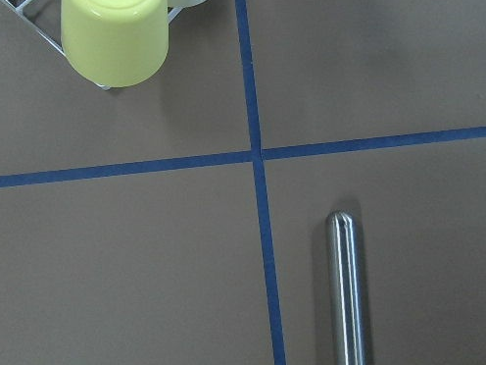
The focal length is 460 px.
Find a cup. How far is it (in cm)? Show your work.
Position in the image: (115, 16)
Edges: (62, 10), (167, 10)
Size in the image = 167 - 62 = 105 px
Actual size ≈ 6.1 cm
Depth = focal length * actual size / size in the image = 460 * 6.1 / 105 = 26.7 cm
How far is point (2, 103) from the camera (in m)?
0.41
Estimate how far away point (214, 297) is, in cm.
39.3
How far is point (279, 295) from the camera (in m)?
0.39
